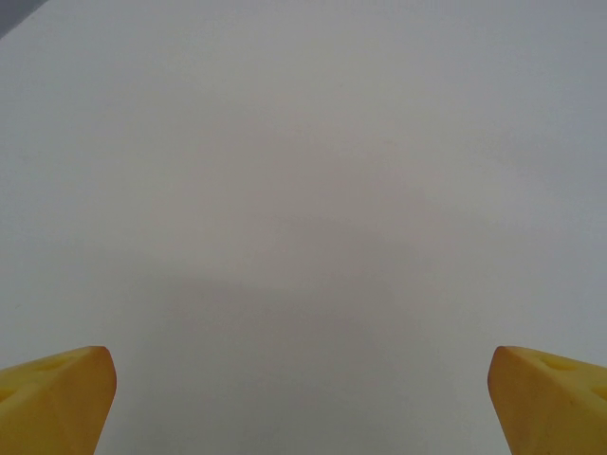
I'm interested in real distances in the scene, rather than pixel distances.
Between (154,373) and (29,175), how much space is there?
123 mm

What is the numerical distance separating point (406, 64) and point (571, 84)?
11.6 centimetres

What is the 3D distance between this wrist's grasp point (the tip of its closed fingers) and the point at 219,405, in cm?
6.7

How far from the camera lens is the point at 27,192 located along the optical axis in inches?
7.16

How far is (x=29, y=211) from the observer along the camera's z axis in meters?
0.177

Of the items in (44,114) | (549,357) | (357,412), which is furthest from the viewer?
(44,114)

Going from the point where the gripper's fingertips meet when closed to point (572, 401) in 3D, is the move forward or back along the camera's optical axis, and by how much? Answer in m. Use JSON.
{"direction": "back", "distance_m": 0.026}

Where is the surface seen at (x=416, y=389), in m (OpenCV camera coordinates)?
(0.047, 0.065, 0.149)

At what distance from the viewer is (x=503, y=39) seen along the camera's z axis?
0.275 metres

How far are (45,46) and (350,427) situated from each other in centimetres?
28.2

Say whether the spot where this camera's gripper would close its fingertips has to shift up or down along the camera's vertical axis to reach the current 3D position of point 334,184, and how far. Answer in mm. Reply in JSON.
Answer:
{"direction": "up", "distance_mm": 57}

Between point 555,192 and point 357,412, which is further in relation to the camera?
point 555,192

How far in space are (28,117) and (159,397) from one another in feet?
0.569

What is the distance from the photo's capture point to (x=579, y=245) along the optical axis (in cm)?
18.9

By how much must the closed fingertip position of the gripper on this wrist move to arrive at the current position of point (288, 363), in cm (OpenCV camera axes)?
(-0.6, 2.1, 5.8)

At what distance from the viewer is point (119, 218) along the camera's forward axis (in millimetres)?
178

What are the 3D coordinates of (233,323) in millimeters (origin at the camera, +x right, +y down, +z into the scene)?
(-28, 41, 157)

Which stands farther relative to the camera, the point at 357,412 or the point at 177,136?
the point at 177,136

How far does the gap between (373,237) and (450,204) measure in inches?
1.92

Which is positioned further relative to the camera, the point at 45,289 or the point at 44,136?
the point at 44,136

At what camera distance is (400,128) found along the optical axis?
0.222 m

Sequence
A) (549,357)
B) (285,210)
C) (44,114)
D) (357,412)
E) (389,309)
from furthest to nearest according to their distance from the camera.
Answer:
(44,114), (285,210), (389,309), (357,412), (549,357)

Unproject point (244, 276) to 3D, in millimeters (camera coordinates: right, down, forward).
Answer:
(-25, 22, 168)

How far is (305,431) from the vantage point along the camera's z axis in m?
0.139

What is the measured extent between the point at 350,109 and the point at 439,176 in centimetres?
6.7

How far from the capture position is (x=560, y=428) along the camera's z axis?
0.070 metres

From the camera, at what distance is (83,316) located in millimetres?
154
